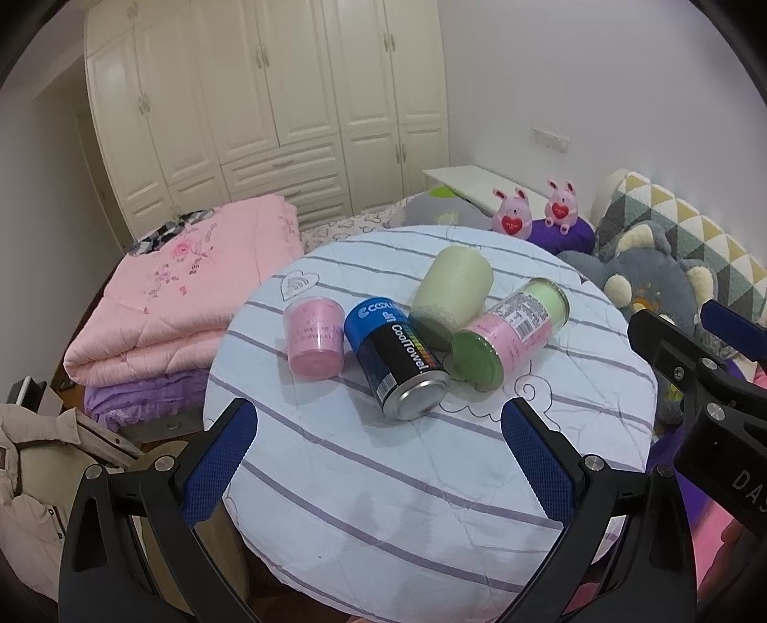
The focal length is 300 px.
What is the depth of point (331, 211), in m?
1.851
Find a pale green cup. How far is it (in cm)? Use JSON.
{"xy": [453, 288], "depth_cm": 28.3}
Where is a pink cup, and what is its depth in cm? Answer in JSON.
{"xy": [314, 340], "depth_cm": 26.3}
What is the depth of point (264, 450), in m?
0.230
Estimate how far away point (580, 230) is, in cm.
73.0
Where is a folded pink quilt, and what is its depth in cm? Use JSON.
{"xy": [182, 297], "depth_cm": 69.3}
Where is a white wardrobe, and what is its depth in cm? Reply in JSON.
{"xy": [269, 96], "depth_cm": 126.1}
